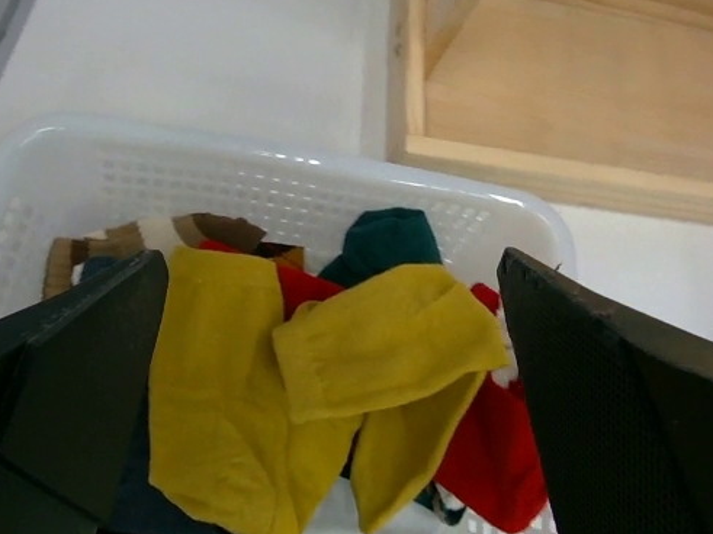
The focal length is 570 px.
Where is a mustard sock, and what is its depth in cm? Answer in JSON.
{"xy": [400, 350], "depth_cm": 27.2}
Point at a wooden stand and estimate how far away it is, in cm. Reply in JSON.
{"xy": [562, 77], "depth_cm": 53.5}
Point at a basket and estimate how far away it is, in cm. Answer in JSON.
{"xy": [71, 174], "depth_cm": 34.1}
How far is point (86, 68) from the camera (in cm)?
45.0
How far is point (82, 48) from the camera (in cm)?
45.6
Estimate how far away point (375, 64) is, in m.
0.505
